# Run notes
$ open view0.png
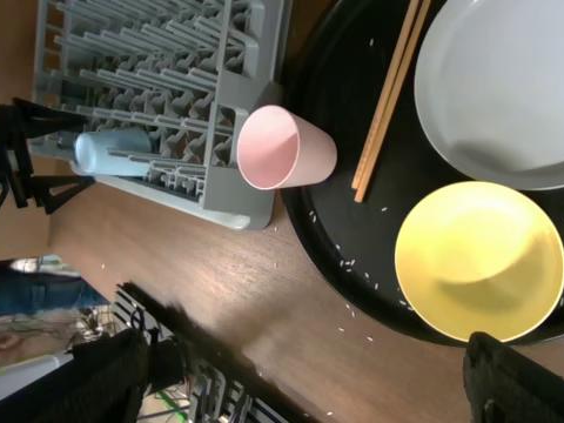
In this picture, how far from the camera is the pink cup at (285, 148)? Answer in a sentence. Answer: In this image, the depth of the pink cup at (285, 148) is roughly 39.4 cm.
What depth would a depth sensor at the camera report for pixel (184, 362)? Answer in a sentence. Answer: The camera depth at pixel (184, 362) is 53.0 cm.
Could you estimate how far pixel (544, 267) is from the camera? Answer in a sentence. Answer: Pixel (544, 267) sits 28.1 cm from the camera.
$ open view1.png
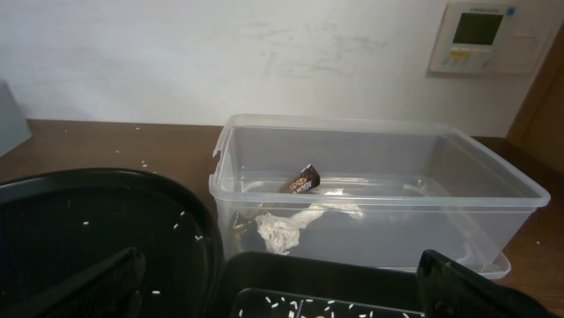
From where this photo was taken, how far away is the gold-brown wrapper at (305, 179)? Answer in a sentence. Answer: The gold-brown wrapper at (305, 179) is at a depth of 39.4 cm.
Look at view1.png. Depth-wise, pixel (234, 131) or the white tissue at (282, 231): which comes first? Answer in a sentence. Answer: Of the white tissue at (282, 231) and pixel (234, 131), the one nearer the lens is the white tissue at (282, 231).
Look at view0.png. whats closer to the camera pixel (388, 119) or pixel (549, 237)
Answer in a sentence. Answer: Measured from the camera, the closer of pixel (388, 119) and pixel (549, 237) is pixel (549, 237).
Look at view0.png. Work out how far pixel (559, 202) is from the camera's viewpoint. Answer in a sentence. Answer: The range from the camera to pixel (559, 202) is 28.1 cm.
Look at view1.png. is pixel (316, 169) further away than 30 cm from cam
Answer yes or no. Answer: yes
